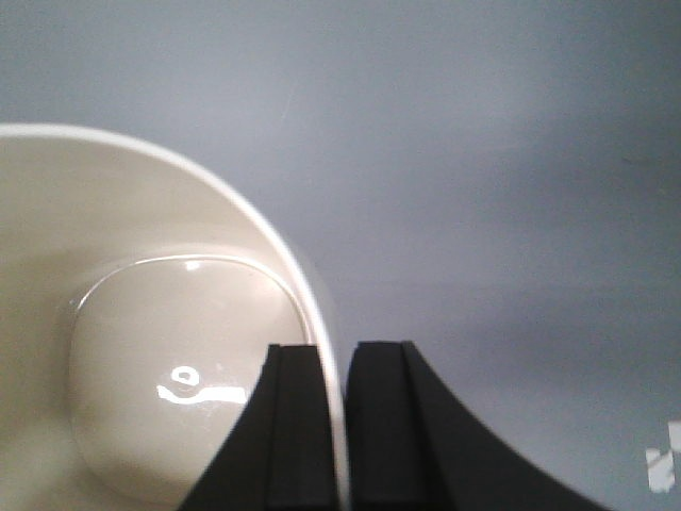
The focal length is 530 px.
Can you see a white bin? Answer yes or no.

yes

Estimate the distance between the camera and the spot at pixel (628, 186). Use millimetres. Number only.

1094

